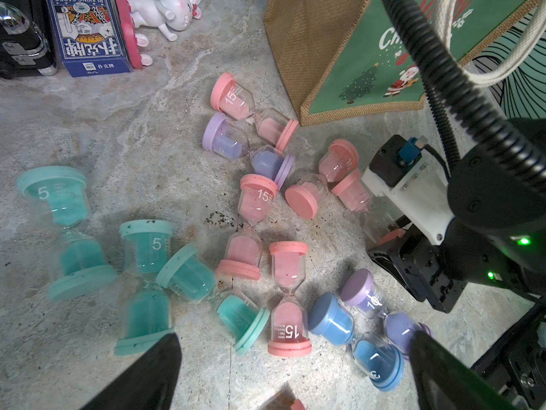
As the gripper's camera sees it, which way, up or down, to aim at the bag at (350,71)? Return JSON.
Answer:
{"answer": "up"}
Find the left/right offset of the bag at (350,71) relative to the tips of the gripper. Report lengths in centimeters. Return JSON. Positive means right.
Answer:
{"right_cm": 6.8}
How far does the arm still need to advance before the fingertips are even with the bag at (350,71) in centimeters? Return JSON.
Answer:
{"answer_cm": 25.4}
